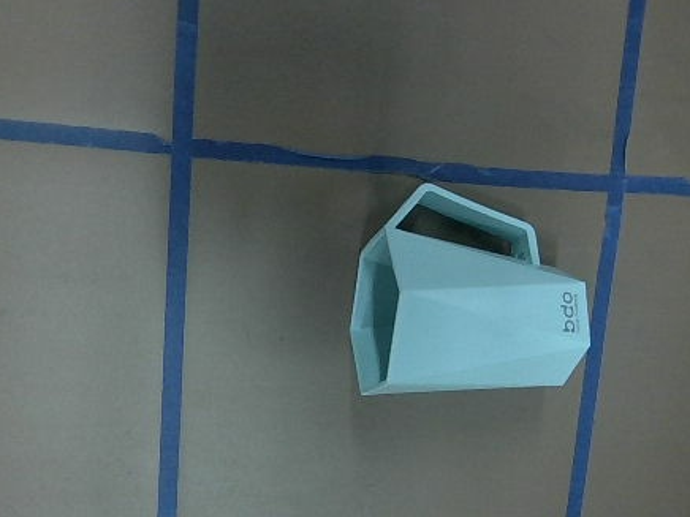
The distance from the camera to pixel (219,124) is 0.378 meters.
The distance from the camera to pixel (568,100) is 0.406 meters.
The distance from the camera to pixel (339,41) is 0.382 meters.
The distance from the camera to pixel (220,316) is 0.390 meters.
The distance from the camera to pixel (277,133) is 0.383 meters.
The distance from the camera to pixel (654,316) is 0.434 meters.
